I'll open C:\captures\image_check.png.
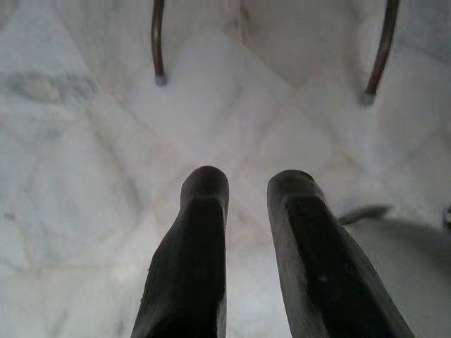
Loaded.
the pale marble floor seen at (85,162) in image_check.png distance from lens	67.4 centimeters
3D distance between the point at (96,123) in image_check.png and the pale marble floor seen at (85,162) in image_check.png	9.6 centimeters
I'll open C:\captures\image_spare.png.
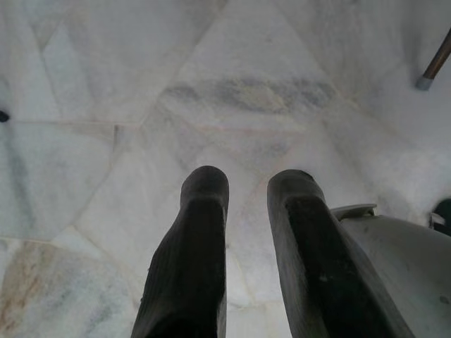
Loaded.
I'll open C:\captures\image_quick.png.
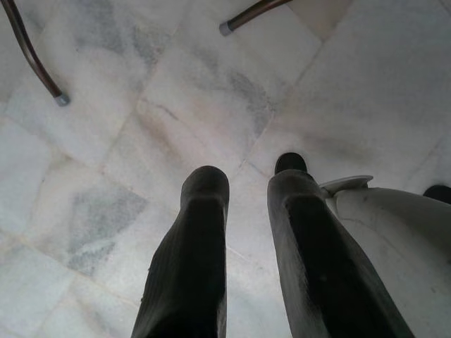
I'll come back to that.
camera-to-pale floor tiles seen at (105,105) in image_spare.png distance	64.6 centimeters
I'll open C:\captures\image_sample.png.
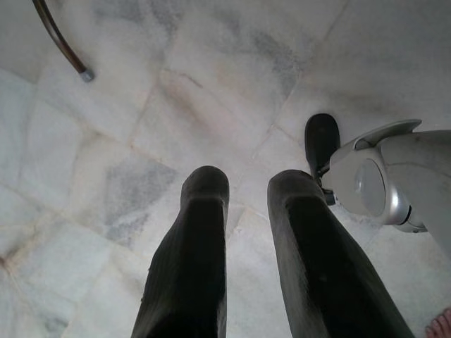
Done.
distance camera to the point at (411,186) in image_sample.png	20.5 centimeters
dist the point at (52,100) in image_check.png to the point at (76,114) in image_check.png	7.4 centimeters
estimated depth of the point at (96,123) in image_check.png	66.4 centimeters
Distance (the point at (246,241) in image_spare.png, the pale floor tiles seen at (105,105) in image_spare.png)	43.5 centimeters
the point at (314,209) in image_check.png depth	7.0 centimeters
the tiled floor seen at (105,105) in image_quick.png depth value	61.4 centimeters
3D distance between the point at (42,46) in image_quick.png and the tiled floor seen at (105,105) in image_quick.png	18.7 centimeters
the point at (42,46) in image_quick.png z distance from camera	61.1 centimeters
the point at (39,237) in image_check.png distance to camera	70.4 centimeters
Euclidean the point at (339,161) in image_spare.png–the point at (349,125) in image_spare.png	7.6 centimeters
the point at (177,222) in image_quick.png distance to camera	7.7 centimeters
